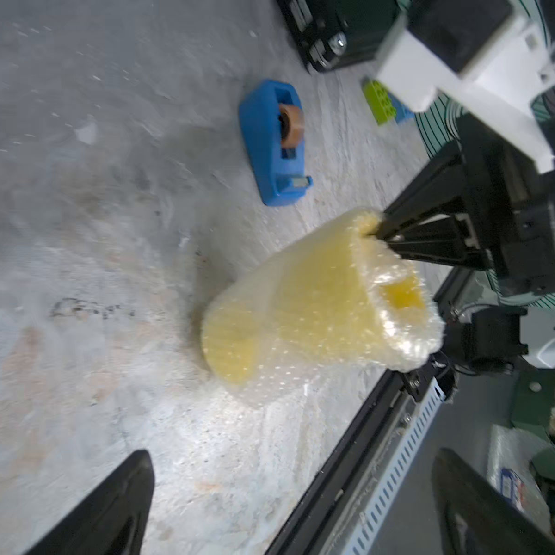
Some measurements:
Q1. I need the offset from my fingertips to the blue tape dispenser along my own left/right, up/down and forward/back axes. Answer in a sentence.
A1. My fingers reach the blue tape dispenser once I move 17 mm left, 61 mm up and 307 mm forward.

